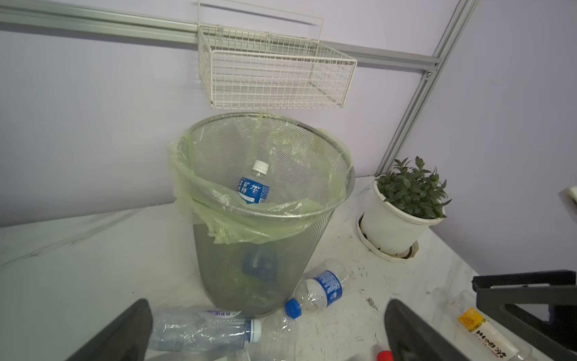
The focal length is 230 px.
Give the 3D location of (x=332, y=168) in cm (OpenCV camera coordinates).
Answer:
(7.2, -1.9, 39.5)

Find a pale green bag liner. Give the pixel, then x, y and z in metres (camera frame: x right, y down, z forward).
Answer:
[249,227], at (-0.045, 0.049, 0.255)

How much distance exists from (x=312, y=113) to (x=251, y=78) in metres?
0.221

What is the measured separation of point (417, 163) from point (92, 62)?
709mm

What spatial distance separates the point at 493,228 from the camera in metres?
0.680

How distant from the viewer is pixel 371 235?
24.88 inches

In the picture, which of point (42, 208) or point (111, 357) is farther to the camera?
point (42, 208)

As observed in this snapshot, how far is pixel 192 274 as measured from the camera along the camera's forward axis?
1.541 ft

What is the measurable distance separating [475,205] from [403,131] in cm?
30.2

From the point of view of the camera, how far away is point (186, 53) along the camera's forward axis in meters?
0.448

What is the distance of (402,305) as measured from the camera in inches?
3.59

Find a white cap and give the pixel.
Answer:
[256, 331]

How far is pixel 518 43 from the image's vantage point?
59.7 centimetres

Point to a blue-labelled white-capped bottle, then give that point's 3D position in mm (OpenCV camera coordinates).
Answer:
[253, 189], at (-62, 14, 390)

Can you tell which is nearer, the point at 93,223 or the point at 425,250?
the point at 93,223

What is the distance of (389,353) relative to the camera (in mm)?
418

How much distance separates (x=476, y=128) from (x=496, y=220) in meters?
0.240

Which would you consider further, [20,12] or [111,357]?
[20,12]

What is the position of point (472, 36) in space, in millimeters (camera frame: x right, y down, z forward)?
(496, -364, 670)

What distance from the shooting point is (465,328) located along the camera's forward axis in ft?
1.707
